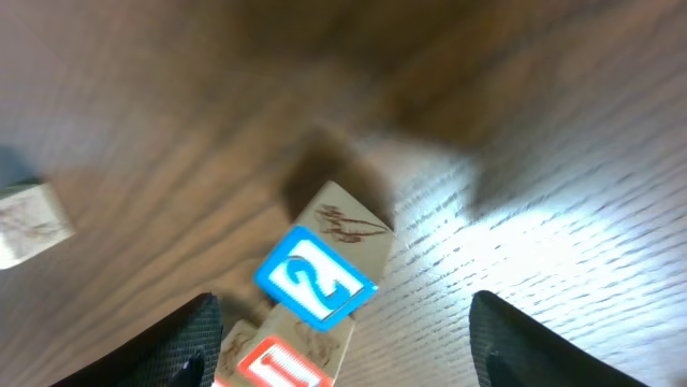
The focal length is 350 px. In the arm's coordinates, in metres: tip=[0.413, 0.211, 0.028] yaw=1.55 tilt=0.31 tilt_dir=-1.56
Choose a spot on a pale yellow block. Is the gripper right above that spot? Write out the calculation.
Pale yellow block: pixel (335, 216)
Going straight down, the gripper lands at: (348, 299)
Error right in the picture ≈ -0.009 m
Error up in the picture ≈ 0.018 m
Picture right, in the arm's axes = (cos(yaw), sin(yaw)) = (cos(1.55), sin(1.55)) = (0.021, 1.000)
Picture up, in the arm's axes = (-sin(yaw), cos(yaw)) = (-1.000, 0.021)
Move = error right × picture right + error up × picture up = -0.009 × (0.021, 1.000) + 0.018 × (-1.000, 0.021) = (-0.018, -0.009) m
Target = tip + move = (0.413, 0.211) + (-0.018, -0.009) = (0.395, 0.202) m
Length of the move = √((-0.018)² + (-0.009)²) = 0.02012 m
Lined up (within 0.02 m)? 0.02012 ≥ 0.02, so no
